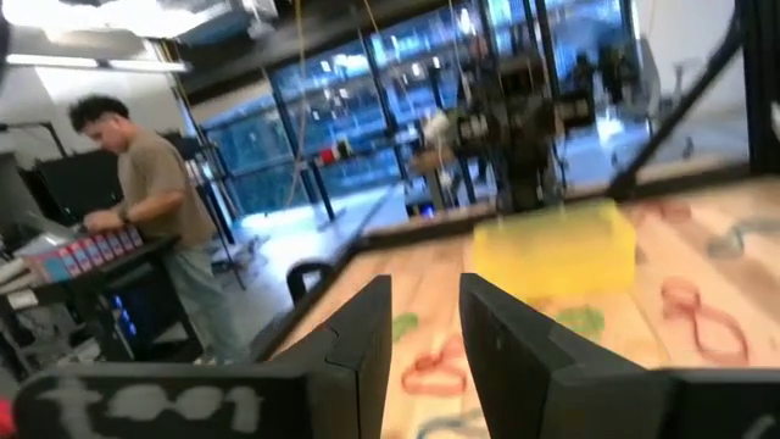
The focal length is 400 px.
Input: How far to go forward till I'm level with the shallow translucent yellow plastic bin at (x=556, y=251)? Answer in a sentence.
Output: Looking down the gripper's axis, the fingertips are behind the shallow translucent yellow plastic bin by 32.3 cm.
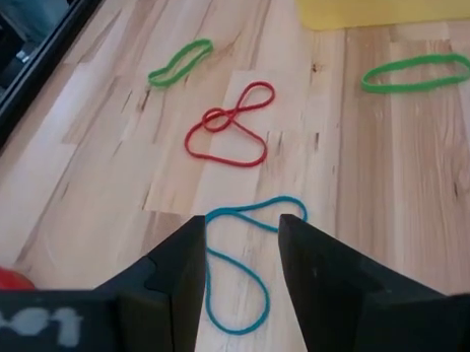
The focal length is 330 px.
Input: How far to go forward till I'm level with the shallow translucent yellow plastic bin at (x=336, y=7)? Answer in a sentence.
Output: Looking down the gripper's axis, the fingertips are behind the shallow translucent yellow plastic bin by 21.6 cm.
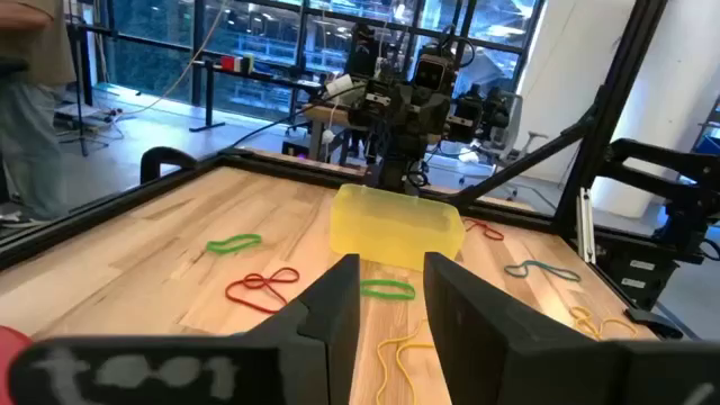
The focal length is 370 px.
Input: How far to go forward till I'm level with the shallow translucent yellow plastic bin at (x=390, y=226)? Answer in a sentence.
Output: Looking down the gripper's axis, the fingertips are behind the shallow translucent yellow plastic bin by 35.0 cm.
